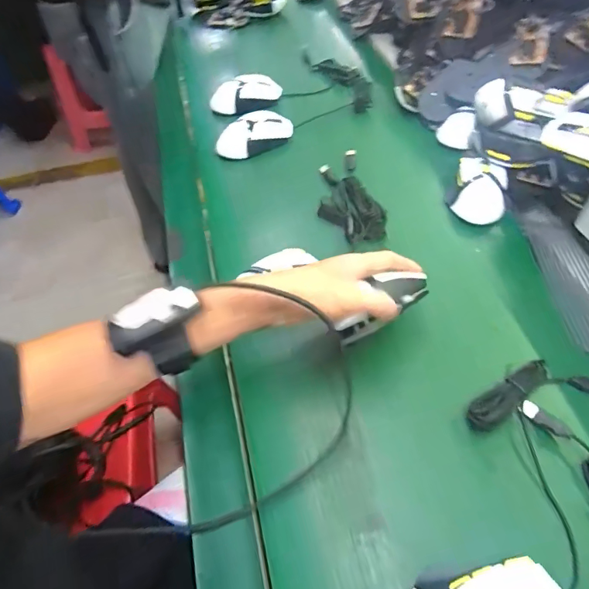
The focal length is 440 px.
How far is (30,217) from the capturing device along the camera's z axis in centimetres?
196.9

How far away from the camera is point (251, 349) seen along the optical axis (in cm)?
51.8

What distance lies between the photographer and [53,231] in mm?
1950

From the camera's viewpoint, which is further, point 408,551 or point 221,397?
point 221,397

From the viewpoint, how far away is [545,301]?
52.6 centimetres

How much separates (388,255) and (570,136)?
0.952 ft

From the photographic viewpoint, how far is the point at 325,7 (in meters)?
1.042

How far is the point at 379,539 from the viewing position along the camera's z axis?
1.250ft

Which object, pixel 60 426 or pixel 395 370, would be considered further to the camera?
pixel 395 370

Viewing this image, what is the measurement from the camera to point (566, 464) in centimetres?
40.5

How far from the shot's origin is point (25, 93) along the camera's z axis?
7.619 feet

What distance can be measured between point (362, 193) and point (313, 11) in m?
0.707

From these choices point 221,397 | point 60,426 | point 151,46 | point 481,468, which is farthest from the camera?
point 151,46

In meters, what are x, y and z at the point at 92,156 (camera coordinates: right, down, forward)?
(-1.000, -0.691, 2.192)

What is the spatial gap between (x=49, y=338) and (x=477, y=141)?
59.7cm

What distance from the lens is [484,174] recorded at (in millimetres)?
572

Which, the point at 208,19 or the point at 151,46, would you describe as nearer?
the point at 151,46

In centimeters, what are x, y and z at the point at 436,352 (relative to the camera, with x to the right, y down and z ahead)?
(18.1, 7.2, 56.2)

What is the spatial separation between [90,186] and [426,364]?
6.147ft

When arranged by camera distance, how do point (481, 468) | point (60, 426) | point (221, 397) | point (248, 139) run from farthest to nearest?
1. point (248, 139)
2. point (221, 397)
3. point (481, 468)
4. point (60, 426)

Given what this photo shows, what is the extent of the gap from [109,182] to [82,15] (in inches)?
49.54

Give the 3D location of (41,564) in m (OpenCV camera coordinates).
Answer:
(-0.240, 0.255, 0.461)

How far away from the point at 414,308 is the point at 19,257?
6.087ft
